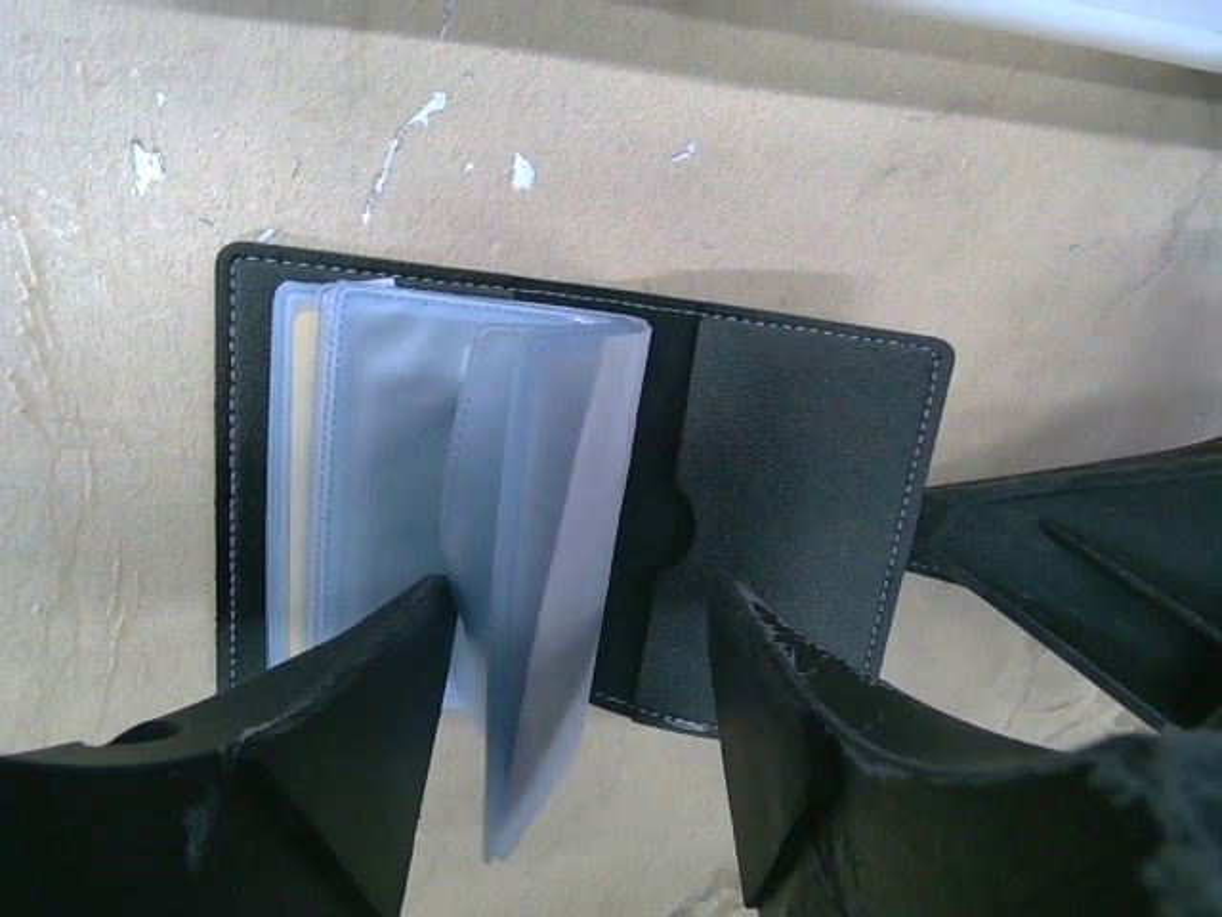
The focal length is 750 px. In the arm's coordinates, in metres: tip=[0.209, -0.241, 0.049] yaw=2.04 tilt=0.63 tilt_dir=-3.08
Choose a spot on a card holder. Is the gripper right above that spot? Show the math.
Card holder: at (800, 476)
Spot straight below the gripper: (579, 589)
Gap right in the picture ~ 0.051 m
Gap up in the picture ~ 0.019 m
Picture right, in the arm's axes = (cos(yaw), sin(yaw)) = (cos(2.04), sin(2.04)) = (-0.452, 0.892)
Picture up, in the arm's axes = (-sin(yaw), cos(yaw)) = (-0.892, -0.452)
Move = gap right * picture right + gap up * picture up = 0.051 * (-0.452, 0.892) + 0.019 * (-0.892, -0.452) = (-0.040, 0.037) m
Goal = tip + move = (0.209, -0.241) + (-0.040, 0.037) = (0.169, -0.204) m
Length of the move = sqrt((-0.040)**2 + 0.037**2) = 0.054 m
Lined up (within 0.02 m)? 0.054 >= 0.02, so no
